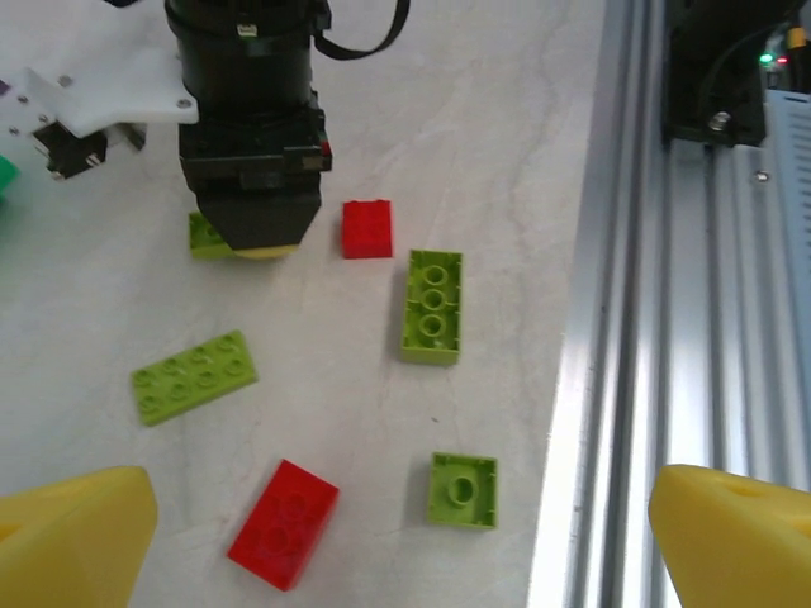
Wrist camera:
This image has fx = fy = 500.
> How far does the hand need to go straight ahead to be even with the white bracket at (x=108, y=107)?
About 15.5 cm, forward only.
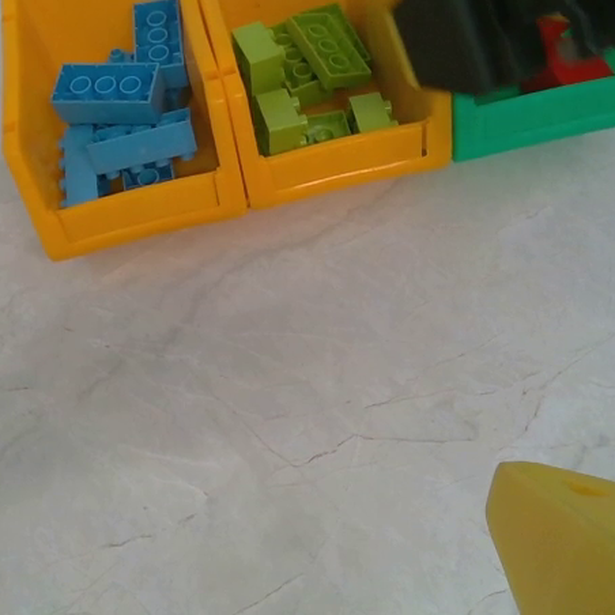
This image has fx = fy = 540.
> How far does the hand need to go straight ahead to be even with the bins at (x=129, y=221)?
About 22.5 cm, forward only.
